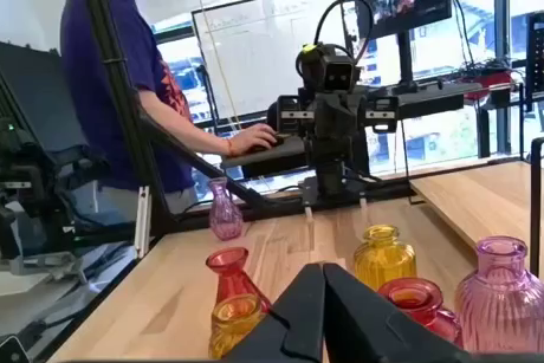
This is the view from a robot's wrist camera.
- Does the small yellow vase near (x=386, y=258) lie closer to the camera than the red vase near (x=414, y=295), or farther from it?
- Farther.
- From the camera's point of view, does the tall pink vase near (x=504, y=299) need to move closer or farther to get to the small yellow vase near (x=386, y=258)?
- Farther.
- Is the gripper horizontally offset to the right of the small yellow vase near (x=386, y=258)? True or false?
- False.
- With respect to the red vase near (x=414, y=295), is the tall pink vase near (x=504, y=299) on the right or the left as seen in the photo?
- Right.
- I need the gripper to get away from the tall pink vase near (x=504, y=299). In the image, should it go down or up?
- Up.
